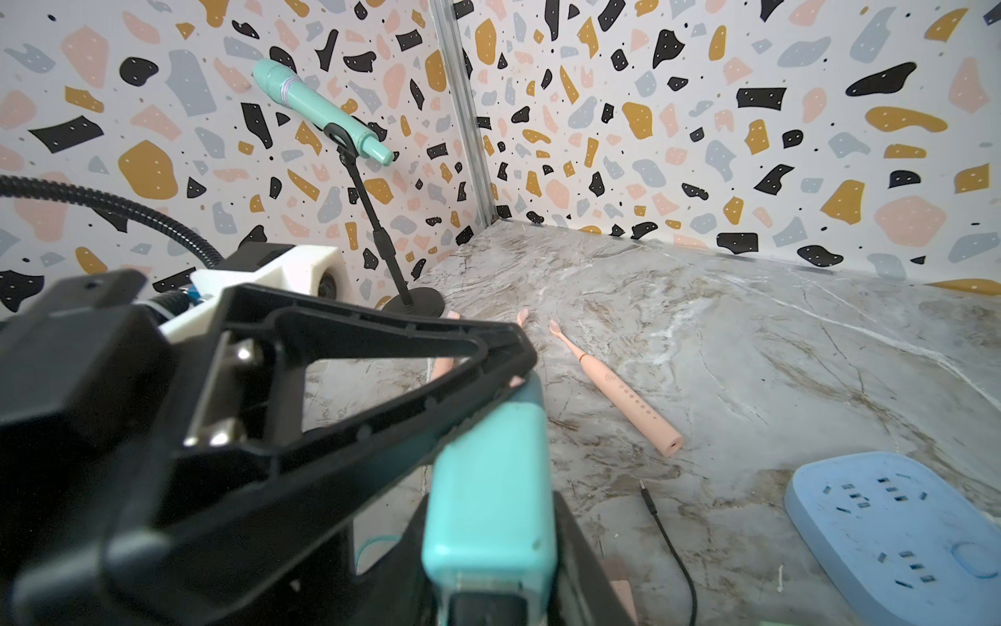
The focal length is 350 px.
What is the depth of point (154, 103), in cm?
44.4
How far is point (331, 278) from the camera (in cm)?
15.5
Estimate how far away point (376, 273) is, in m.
0.721
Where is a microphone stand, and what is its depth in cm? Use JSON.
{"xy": [418, 298], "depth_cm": 61.6}
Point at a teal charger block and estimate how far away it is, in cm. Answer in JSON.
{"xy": [488, 551], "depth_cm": 6.3}
